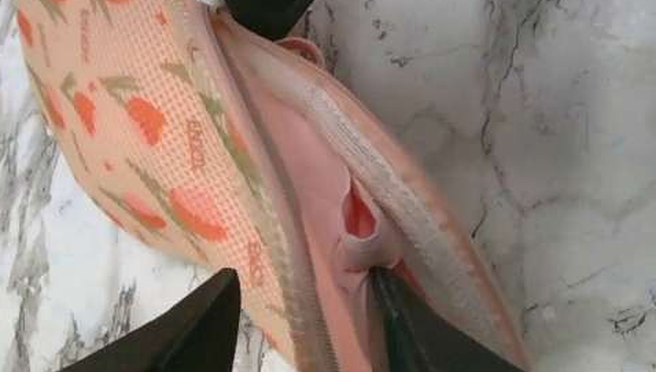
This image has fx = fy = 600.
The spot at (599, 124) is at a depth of 24 cm.
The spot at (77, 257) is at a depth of 38 cm.
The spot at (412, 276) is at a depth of 15 cm.
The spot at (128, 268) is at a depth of 35 cm.
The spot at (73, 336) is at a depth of 37 cm.
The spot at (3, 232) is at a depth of 42 cm.
